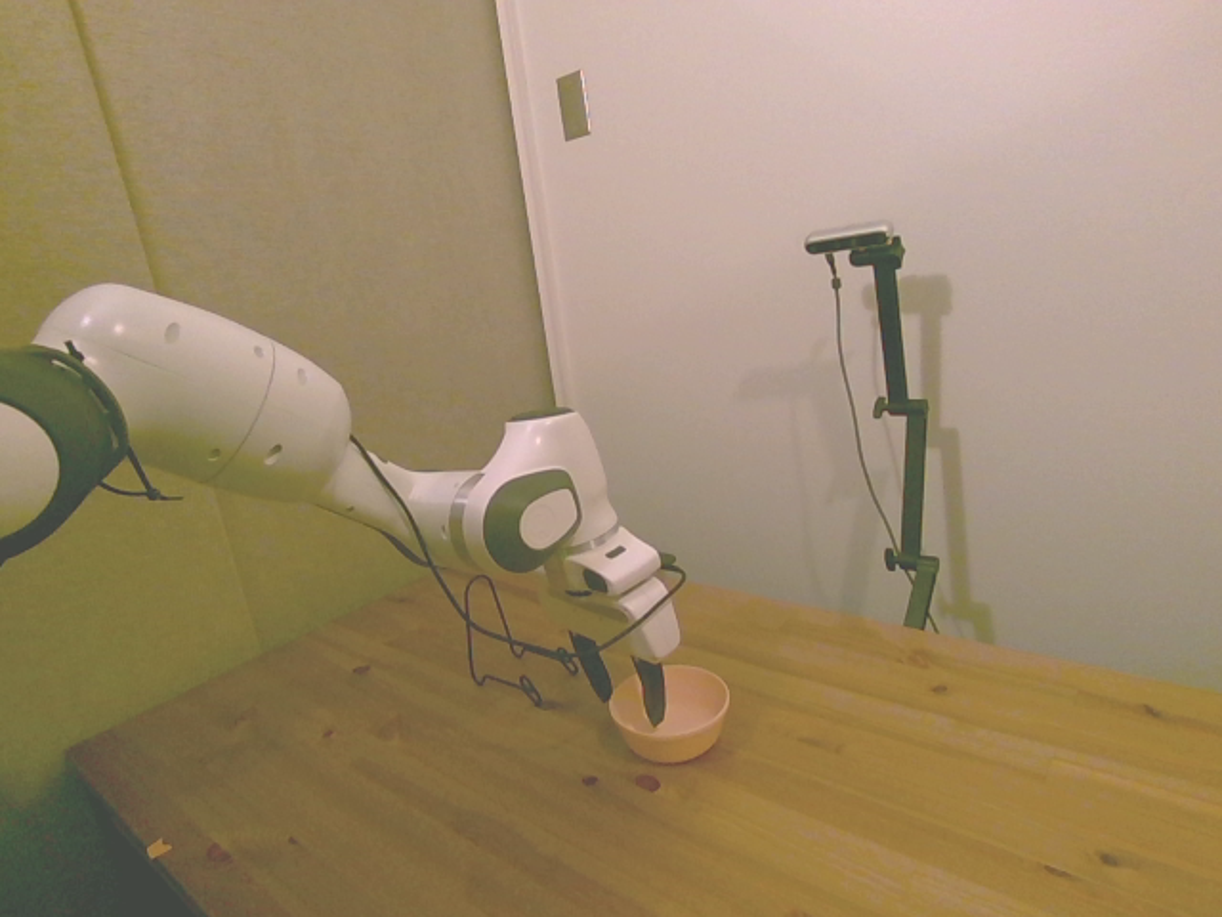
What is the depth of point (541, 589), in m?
0.845
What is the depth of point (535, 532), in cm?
65.3
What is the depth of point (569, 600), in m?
0.805
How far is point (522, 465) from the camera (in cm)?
67.4
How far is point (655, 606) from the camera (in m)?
0.711
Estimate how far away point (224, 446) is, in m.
0.468
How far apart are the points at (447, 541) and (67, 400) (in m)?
0.343
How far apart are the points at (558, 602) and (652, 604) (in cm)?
15.3
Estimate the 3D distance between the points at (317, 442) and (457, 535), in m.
0.187
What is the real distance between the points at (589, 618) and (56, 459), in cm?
51.8
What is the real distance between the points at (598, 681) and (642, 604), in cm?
18.7
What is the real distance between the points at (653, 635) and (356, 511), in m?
0.297
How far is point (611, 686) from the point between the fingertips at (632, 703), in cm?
4.1
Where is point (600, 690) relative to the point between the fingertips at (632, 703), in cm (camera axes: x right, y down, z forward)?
-3.6, -0.8, 2.2
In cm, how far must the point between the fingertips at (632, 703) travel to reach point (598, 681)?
4.7
